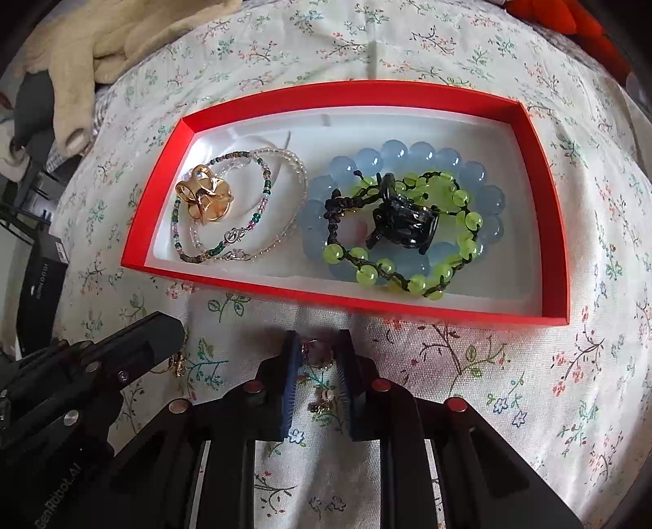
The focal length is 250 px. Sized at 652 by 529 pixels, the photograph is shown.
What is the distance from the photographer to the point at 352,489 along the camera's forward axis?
89 millimetres

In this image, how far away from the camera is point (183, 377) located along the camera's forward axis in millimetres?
121

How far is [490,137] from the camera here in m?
0.077

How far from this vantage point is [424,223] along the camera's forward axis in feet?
0.230

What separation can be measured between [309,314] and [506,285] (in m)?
0.086

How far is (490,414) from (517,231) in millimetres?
86

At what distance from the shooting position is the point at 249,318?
12.3 centimetres

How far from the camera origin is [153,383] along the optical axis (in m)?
0.123

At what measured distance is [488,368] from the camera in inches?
3.67

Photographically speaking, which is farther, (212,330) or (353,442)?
(212,330)

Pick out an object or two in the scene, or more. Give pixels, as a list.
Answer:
- small ring [316,353]

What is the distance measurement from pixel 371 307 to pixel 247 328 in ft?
0.258

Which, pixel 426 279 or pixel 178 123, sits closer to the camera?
pixel 426 279

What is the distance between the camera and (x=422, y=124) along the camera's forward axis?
0.285ft

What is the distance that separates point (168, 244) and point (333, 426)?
116 mm

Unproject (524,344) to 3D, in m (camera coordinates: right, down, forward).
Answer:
(0.104, 0.035, 0.091)

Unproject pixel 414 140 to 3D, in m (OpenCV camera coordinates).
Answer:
(0.040, -0.056, 0.088)

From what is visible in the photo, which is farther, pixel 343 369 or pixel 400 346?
pixel 400 346
